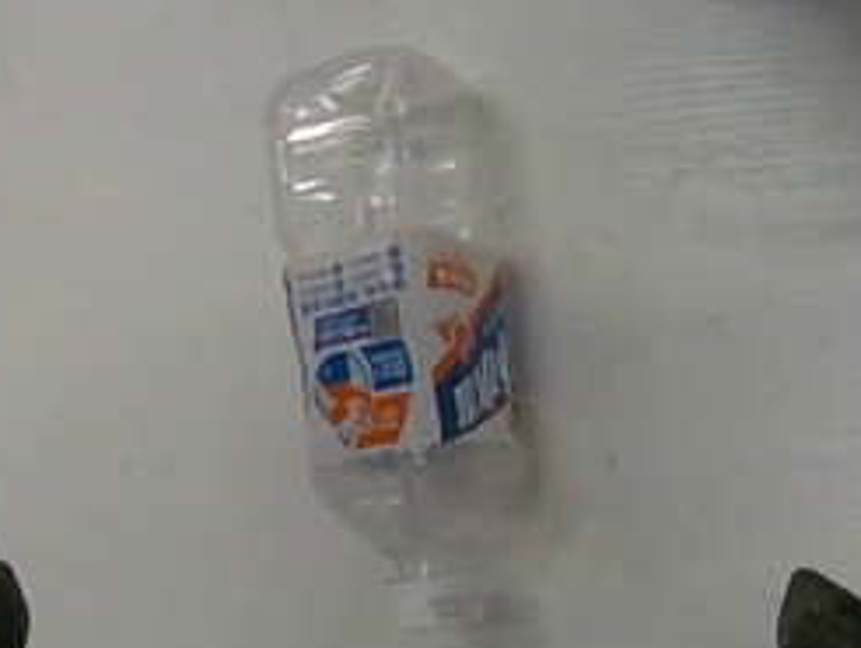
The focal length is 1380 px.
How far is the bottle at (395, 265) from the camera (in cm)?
48.9
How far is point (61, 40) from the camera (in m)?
0.62
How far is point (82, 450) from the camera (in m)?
0.60
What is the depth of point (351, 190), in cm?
47.6
